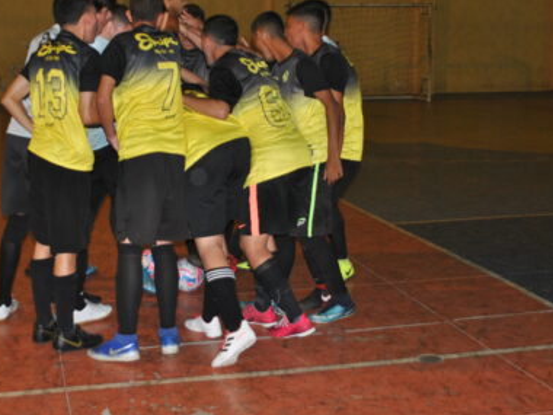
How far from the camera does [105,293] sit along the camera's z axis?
5676 millimetres

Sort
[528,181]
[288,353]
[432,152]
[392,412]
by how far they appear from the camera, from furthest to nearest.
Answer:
[432,152] → [528,181] → [288,353] → [392,412]

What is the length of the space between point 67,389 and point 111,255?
270cm

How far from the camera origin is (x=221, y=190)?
4.43 m

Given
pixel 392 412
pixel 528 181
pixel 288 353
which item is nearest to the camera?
pixel 392 412

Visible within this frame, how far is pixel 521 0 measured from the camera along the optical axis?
2384cm

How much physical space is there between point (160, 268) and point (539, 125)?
12581mm

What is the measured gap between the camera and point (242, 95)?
4.63 metres

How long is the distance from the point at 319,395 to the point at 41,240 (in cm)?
161

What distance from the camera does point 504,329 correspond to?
4.91m

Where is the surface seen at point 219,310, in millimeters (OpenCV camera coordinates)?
(-300, 536, 4457)

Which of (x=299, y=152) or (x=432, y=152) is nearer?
(x=299, y=152)

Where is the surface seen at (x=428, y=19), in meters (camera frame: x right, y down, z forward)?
(4.01, -4.96, 22.76)

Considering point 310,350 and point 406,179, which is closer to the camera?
point 310,350

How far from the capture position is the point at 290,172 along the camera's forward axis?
469 centimetres

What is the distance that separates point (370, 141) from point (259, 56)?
30.1 ft

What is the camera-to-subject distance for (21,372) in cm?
424

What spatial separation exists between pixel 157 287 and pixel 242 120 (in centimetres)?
101

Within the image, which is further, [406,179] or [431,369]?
[406,179]

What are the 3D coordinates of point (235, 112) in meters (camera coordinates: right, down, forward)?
(-0.23, -0.52, 4.66)

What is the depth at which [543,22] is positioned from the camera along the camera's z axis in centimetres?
2423

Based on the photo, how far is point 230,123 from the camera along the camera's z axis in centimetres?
450

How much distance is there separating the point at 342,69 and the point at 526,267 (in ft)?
7.38
